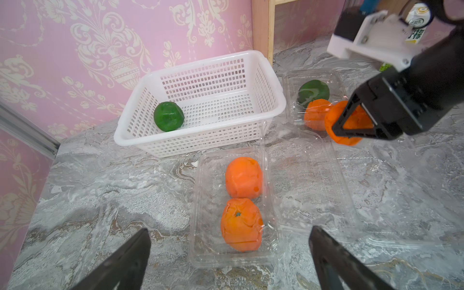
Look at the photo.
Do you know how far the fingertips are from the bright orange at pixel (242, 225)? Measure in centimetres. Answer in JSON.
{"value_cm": 14.8}
